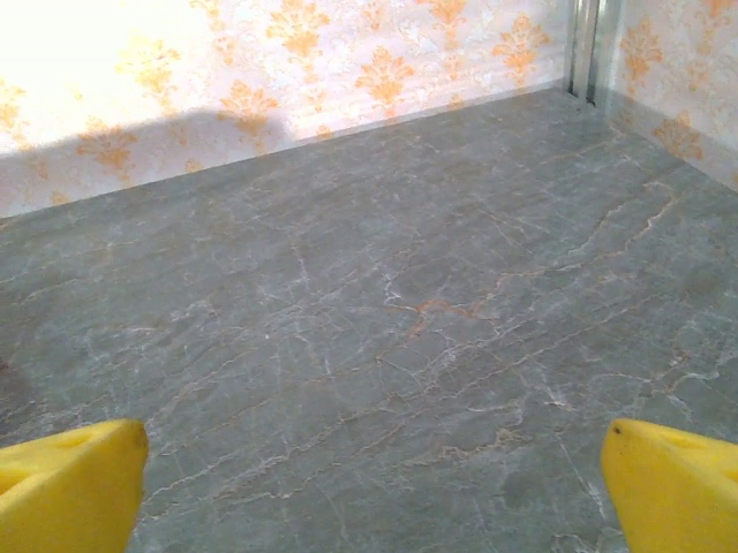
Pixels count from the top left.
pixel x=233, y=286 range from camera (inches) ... 11
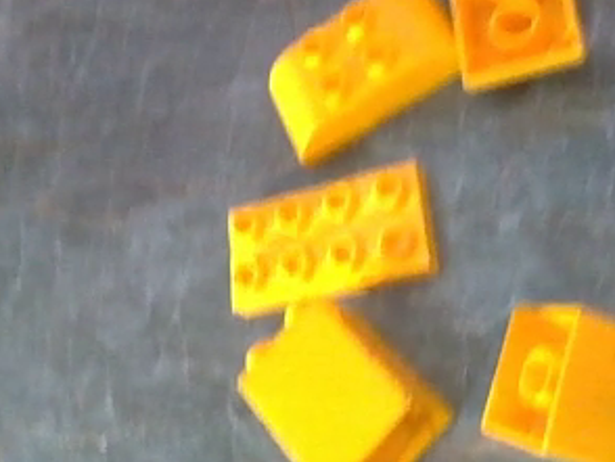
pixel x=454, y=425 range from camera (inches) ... 9
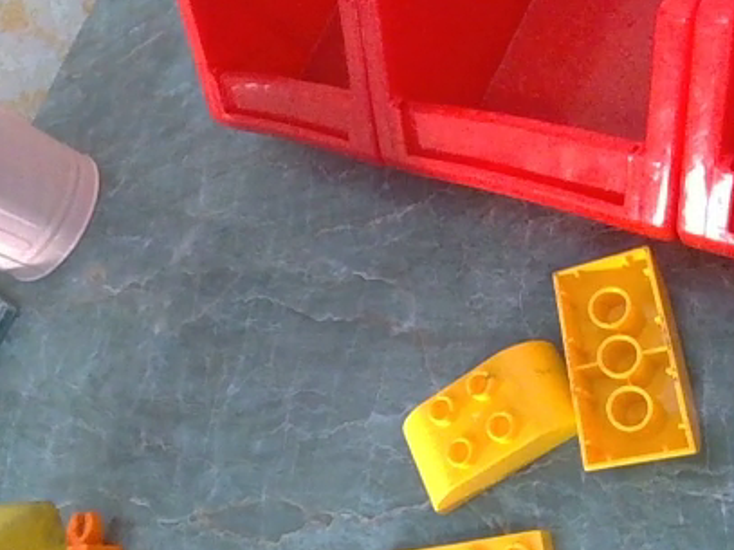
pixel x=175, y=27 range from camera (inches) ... 19
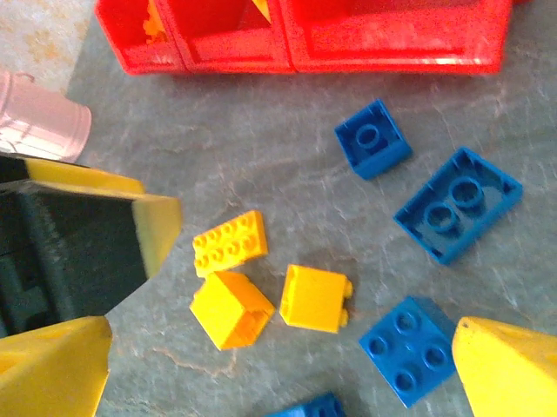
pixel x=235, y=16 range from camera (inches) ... 12
